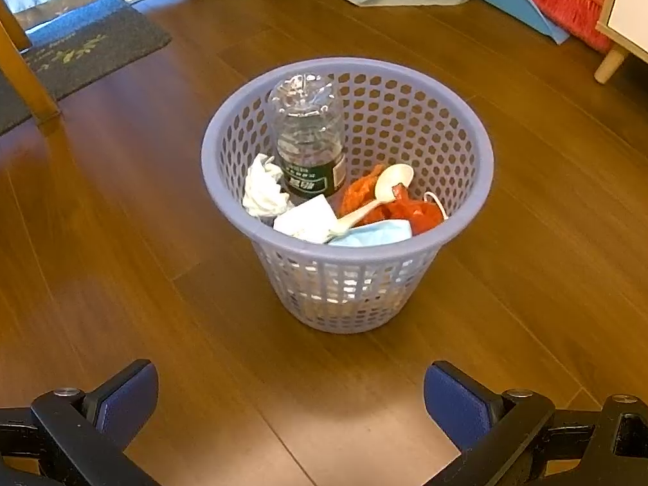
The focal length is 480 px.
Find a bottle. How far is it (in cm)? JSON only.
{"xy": [305, 107], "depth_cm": 38.3}
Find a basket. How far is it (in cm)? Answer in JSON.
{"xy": [401, 116], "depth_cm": 45.9}
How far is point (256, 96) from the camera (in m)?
0.424
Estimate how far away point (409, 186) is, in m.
0.493
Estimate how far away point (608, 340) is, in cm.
46.8
